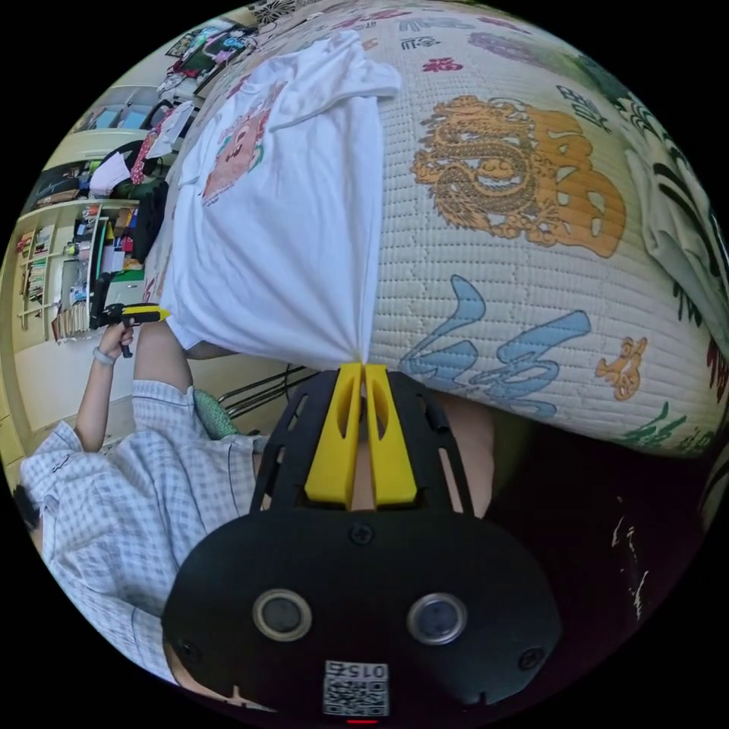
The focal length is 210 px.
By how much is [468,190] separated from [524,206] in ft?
0.122

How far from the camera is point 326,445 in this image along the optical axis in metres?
0.073

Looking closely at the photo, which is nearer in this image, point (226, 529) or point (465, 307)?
point (226, 529)

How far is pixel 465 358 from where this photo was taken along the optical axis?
130 millimetres

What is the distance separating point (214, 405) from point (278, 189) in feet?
1.101

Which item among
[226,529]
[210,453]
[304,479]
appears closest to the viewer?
[226,529]

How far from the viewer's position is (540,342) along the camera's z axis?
104mm

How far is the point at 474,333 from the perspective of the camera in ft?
0.396

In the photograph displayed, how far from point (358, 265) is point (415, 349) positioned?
7.3cm

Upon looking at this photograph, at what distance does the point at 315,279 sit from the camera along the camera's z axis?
0.160 meters

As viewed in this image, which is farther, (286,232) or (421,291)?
(286,232)

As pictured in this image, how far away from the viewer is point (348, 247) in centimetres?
14.3

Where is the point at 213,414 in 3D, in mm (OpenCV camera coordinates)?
(-262, 75, 309)

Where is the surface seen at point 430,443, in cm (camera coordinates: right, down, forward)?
(2.4, 2.7, 7.4)

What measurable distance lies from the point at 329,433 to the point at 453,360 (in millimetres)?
97

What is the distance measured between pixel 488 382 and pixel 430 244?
99 millimetres

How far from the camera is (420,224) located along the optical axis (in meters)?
0.118

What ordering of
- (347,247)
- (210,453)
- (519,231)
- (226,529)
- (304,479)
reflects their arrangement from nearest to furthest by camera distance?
(226,529)
(304,479)
(519,231)
(347,247)
(210,453)

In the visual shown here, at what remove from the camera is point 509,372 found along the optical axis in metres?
0.120

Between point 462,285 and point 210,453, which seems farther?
point 210,453

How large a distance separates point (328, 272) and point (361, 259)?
0.029 meters

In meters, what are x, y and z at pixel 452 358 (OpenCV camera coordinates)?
(0.058, -0.008, 0.135)

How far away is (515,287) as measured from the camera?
0.335 feet
